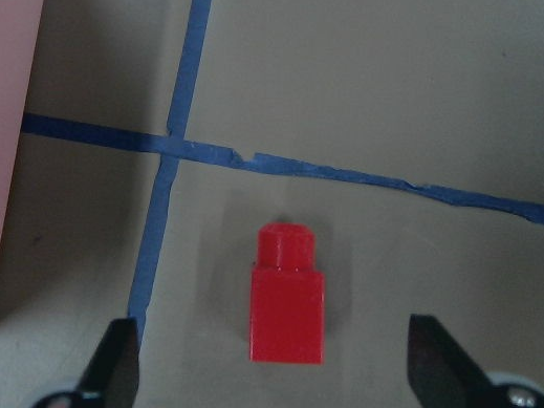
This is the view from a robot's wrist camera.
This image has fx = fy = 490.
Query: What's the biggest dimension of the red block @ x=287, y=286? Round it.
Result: around 6 centimeters
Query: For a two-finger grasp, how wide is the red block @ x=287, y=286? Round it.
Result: That'd be about 3 centimeters.
